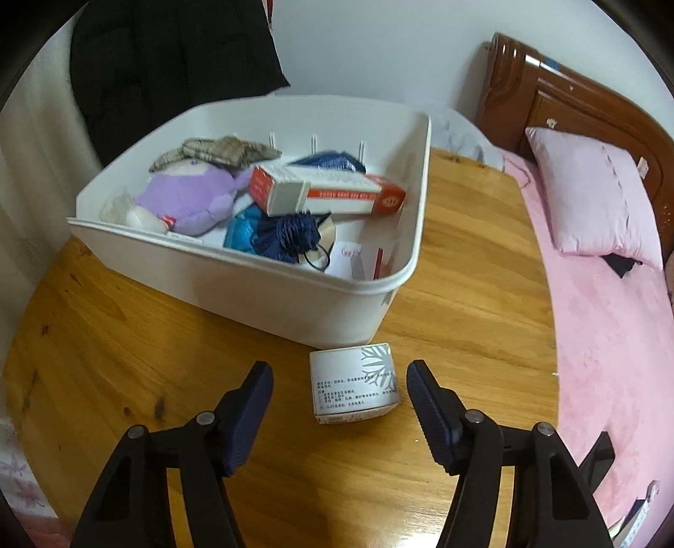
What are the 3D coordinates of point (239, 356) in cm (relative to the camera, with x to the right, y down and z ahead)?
(-6.9, 4.3, 16.0)

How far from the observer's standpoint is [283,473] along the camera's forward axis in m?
0.122

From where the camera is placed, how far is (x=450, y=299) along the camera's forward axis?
0.189 meters

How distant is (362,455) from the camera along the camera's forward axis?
5.07 inches

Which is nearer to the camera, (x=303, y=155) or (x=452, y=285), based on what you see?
(x=452, y=285)

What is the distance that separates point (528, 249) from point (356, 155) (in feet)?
0.732

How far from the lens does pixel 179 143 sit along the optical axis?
0.253 metres

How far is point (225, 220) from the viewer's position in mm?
217

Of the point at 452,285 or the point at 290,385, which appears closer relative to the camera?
the point at 290,385

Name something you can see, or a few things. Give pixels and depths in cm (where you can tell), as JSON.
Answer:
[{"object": "white bin", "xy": [260, 291], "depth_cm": 11.6}, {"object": "pink cover", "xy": [607, 320]}, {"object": "pink pillow", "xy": [590, 194]}, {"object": "purple plush toy", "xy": [189, 198], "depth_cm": 17.8}, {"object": "wooden headboard", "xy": [560, 100]}, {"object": "small white box", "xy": [353, 388], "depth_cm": 11.4}]

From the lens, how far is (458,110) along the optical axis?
2.026ft

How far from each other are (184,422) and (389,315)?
16.3 centimetres

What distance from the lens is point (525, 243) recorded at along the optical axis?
0.749 ft

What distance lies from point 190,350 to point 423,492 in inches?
7.16

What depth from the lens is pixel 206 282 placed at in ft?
0.421

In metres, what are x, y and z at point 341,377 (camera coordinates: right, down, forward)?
(0.000, 0.040, 0.117)

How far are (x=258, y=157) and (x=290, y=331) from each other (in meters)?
0.234
